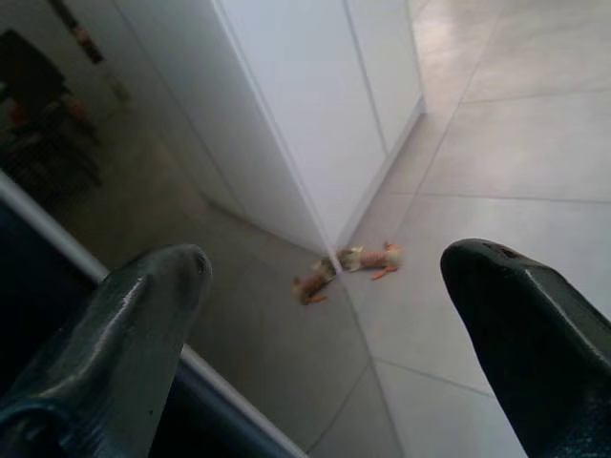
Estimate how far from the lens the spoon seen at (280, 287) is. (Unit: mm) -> not in frame
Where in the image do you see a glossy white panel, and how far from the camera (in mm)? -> (315, 114), 941 mm
